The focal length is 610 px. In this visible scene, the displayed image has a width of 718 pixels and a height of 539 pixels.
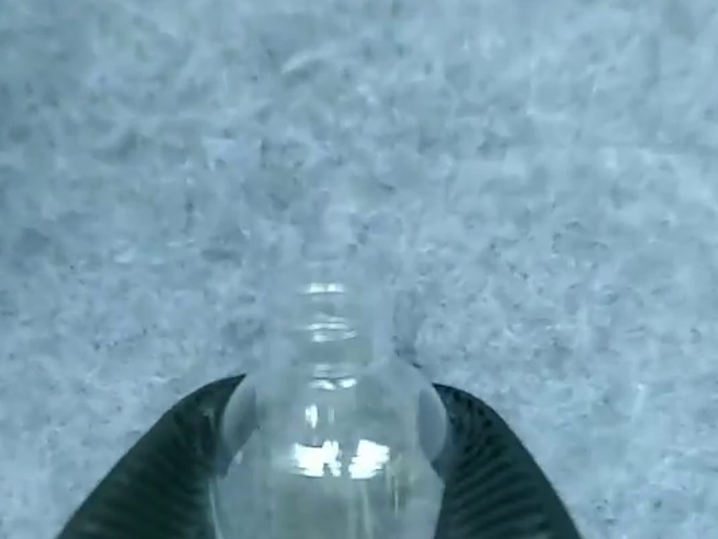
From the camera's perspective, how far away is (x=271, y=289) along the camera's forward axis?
114mm

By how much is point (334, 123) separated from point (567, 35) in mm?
41

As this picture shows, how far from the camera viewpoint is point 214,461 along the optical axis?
100 mm

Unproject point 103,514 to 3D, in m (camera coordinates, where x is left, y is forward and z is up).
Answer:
(0.034, 0.081, -0.033)

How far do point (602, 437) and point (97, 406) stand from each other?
0.102 m

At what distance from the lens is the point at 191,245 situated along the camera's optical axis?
0.368 ft

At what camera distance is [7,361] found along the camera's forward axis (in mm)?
119

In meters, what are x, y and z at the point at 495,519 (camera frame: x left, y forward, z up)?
(-0.019, 0.085, -0.035)

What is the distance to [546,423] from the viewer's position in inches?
4.81

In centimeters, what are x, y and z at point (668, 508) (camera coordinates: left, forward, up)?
(-6.6, 12.8, -5.1)

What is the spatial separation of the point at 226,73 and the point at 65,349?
0.203 feet

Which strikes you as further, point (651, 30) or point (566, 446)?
point (566, 446)

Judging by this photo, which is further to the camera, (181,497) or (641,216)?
(641,216)

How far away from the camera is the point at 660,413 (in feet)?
0.398

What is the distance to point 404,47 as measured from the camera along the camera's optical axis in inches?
4.00

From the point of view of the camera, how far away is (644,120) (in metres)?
0.105

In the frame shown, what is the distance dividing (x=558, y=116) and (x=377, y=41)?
0.033 metres

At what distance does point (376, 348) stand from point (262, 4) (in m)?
0.062

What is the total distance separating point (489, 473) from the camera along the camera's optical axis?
0.305ft

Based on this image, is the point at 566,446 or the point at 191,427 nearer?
the point at 191,427

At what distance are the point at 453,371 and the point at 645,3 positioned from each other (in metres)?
0.072
